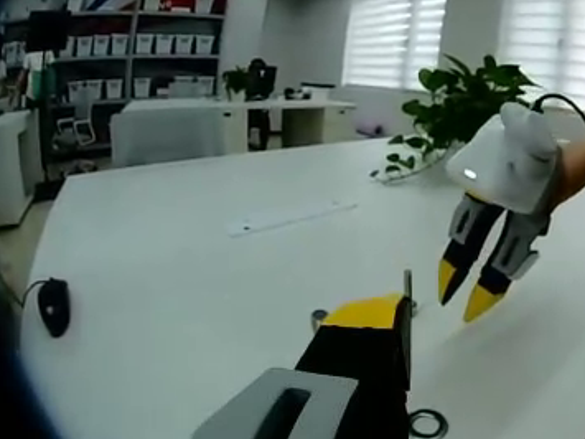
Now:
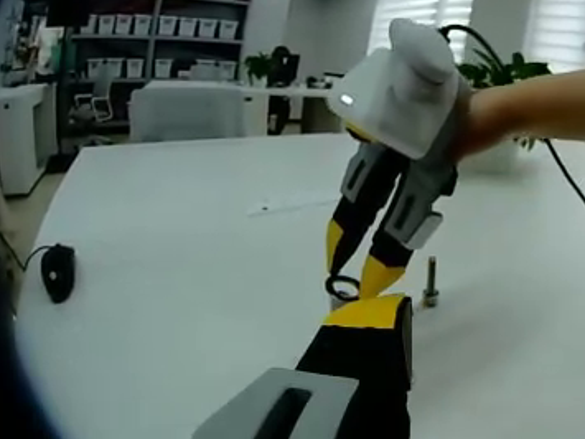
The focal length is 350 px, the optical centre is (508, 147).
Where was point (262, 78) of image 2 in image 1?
[240, 92]
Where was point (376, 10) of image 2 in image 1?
[350, 17]
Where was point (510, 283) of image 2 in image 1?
hidden
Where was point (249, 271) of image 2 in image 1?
[238, 291]
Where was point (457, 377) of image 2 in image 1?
[442, 383]
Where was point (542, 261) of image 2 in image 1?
hidden
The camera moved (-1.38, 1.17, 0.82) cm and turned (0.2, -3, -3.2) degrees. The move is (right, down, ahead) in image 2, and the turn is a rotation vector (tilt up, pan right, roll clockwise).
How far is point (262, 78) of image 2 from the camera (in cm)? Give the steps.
Same point in image 1: (240, 92)
Lens distortion: too large to triangulate
Estimated depth ≈ 228.1 cm
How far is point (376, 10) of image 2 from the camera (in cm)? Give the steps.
Same point in image 1: (350, 17)
Lens distortion: too large to triangulate
Estimated depth ≈ 400.9 cm
